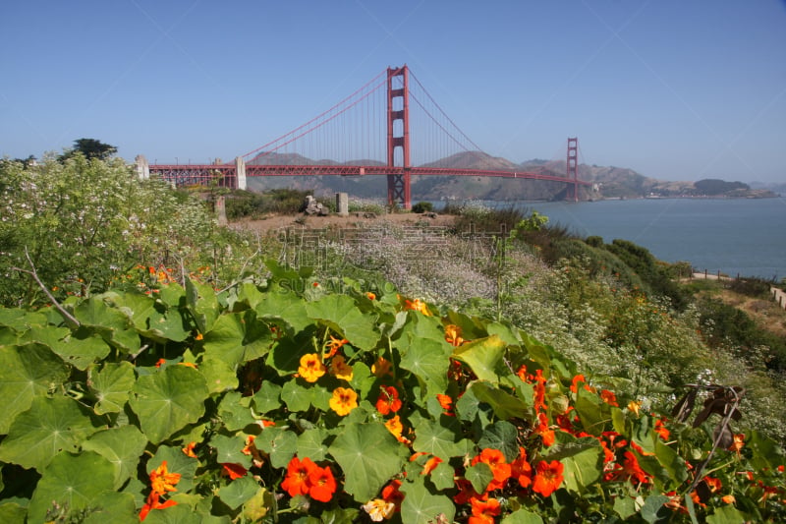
check: width of the bare branch seen at x=47, y=292 < 20mm? Return a boolean.
true
